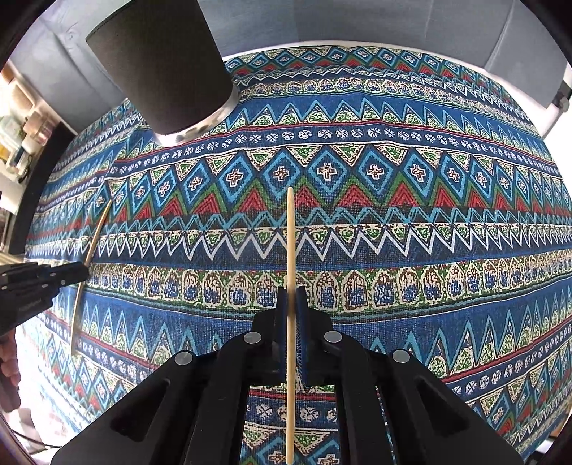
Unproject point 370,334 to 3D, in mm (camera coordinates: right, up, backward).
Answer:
(51, -61, -117)

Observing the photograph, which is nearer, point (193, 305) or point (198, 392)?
point (198, 392)

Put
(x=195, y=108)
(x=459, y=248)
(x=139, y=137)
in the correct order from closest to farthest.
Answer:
(x=459, y=248) < (x=195, y=108) < (x=139, y=137)

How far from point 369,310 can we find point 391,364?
0.065m

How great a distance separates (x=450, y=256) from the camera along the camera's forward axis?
0.403ft

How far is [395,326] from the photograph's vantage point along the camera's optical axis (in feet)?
0.380

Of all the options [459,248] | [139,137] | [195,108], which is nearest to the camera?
[459,248]

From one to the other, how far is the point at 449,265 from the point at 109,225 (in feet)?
1.022

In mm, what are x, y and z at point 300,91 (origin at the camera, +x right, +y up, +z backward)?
(15, 153, -206)

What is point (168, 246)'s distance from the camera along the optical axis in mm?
160

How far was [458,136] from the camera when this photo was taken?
15.8 cm

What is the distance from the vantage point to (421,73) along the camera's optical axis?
0.654 ft

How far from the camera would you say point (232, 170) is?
0.569ft

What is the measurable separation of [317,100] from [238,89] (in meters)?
0.100

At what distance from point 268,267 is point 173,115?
17.5 cm

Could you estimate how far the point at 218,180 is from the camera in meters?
0.175

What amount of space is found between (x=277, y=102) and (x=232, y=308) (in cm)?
19.9

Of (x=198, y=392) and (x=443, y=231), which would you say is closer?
(x=198, y=392)

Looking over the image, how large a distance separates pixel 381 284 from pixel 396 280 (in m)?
0.011

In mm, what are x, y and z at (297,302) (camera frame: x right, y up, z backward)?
(6, -34, -104)

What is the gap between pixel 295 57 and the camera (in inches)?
9.48

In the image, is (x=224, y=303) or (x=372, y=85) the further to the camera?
(x=372, y=85)

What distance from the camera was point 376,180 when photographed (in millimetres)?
154
